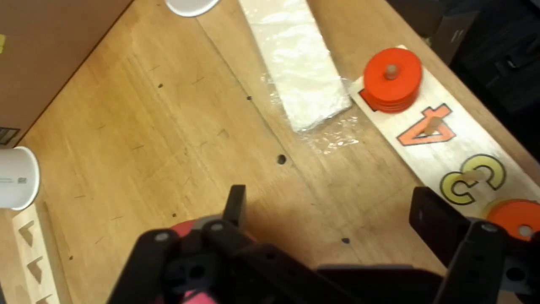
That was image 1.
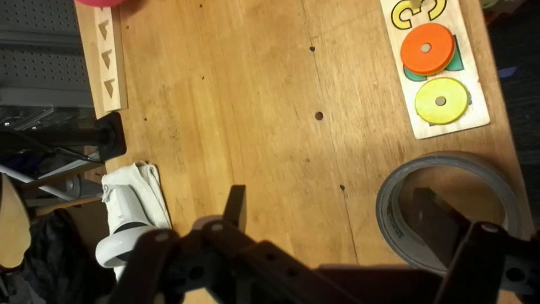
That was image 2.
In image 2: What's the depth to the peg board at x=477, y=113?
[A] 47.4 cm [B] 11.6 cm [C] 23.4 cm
C
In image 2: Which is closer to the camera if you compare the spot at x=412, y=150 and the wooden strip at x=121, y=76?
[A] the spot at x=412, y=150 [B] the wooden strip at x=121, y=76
A
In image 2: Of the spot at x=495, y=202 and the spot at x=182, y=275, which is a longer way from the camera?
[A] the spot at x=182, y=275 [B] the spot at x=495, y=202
B
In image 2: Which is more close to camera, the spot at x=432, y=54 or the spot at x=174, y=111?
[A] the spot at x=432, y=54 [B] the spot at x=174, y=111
A
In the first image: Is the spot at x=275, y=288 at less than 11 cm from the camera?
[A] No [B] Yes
B
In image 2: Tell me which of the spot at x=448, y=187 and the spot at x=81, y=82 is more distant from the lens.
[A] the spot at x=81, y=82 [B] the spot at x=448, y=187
A
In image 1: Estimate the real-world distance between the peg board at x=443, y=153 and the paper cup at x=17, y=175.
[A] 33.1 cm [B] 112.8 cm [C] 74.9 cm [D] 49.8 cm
D
